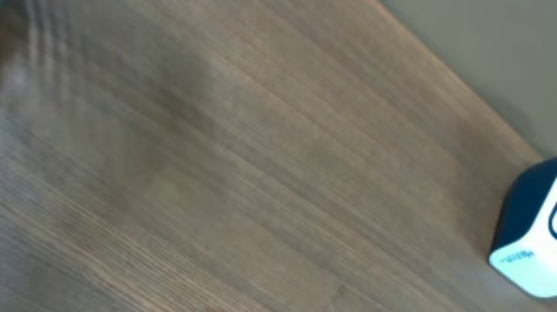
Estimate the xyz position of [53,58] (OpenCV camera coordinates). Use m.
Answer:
(-0.148, -0.064, 0.379)

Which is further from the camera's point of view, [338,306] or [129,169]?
[338,306]

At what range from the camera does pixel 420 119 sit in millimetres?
523

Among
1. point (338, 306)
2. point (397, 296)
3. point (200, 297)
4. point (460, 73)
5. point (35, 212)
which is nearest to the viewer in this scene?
point (35, 212)

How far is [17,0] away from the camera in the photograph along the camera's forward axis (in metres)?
0.38

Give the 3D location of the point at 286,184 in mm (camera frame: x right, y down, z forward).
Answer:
(8, 23, 428)

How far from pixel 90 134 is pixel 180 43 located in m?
0.10

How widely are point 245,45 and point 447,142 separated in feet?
0.73

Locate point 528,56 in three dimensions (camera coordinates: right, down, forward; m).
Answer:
(0.248, -0.099, 0.522)

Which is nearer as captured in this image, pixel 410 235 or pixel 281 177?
pixel 281 177

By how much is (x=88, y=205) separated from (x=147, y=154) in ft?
0.18

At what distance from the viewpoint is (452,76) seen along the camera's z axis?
1.861ft

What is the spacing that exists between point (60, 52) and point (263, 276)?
208 millimetres

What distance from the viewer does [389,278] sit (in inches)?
17.40

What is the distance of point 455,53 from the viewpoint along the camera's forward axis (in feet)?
1.84

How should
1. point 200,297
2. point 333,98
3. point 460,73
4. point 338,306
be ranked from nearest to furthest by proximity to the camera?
point 200,297 → point 338,306 → point 333,98 → point 460,73

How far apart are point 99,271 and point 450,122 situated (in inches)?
14.44

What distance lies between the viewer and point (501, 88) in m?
0.56

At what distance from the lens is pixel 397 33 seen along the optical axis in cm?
54.8

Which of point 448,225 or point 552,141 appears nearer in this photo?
point 448,225

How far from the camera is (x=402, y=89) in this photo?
0.53 metres

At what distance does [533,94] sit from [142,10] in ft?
1.29

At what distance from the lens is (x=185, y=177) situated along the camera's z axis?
0.39m
